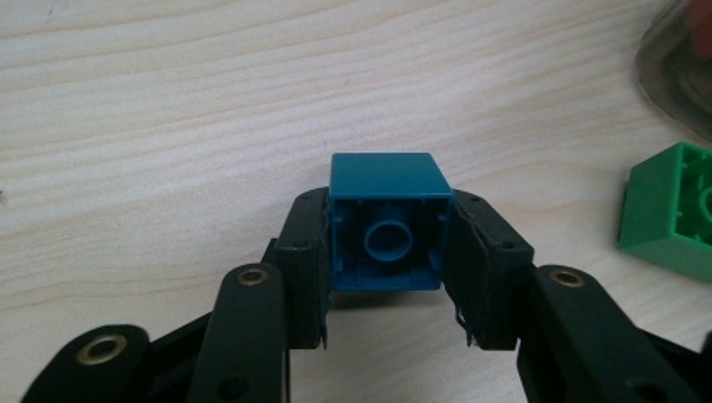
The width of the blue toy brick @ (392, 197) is 2.8cm.
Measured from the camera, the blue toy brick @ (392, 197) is 8.3cm away.
